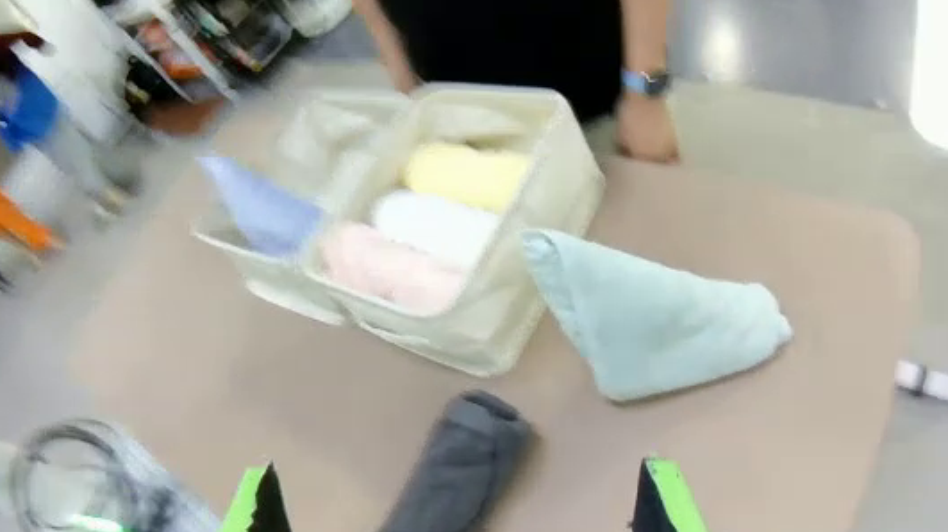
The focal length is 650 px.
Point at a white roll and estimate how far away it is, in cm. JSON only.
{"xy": [438, 222], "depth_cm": 70.8}
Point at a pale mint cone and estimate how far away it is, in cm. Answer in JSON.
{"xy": [654, 316], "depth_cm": 51.8}
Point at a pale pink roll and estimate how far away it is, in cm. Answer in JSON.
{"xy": [381, 263], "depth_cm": 69.6}
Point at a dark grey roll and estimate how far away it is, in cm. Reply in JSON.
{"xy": [449, 495], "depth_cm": 54.6}
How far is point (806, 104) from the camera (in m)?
1.749
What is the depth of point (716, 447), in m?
0.537
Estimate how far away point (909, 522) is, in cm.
110.7
